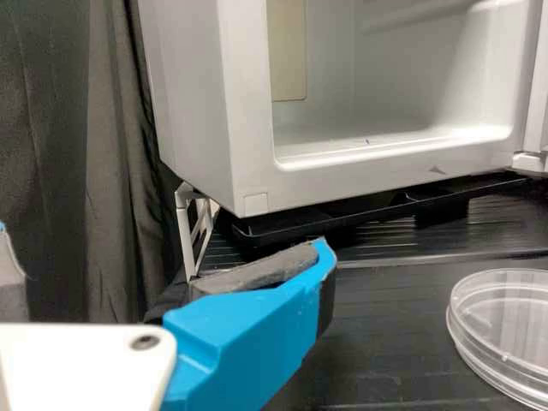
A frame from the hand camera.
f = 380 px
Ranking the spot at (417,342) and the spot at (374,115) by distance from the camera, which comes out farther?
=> the spot at (374,115)
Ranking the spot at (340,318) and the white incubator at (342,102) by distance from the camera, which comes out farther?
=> the white incubator at (342,102)
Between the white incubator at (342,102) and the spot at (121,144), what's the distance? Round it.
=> about 39 cm
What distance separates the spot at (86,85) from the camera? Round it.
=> about 64 cm
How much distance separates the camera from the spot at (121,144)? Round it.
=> about 68 cm
